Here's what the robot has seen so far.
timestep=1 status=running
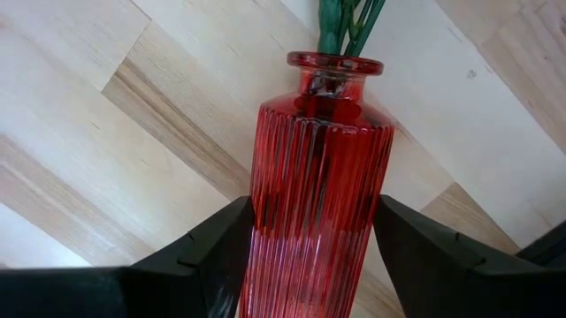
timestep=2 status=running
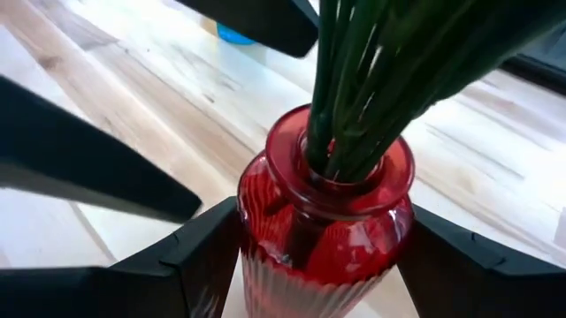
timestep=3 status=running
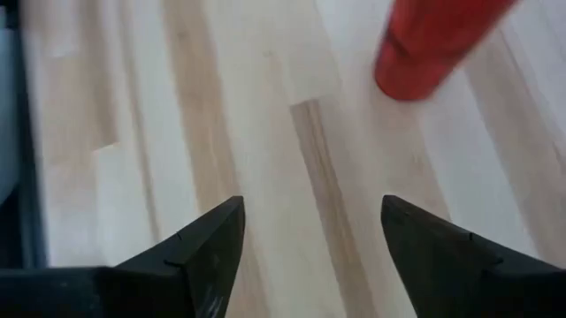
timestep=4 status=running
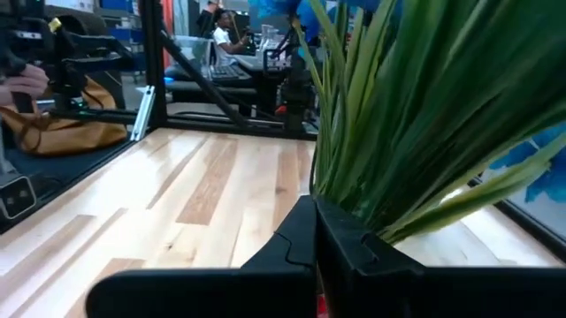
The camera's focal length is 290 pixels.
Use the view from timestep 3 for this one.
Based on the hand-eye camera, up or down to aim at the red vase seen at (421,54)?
up
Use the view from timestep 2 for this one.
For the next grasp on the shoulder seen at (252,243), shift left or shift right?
left
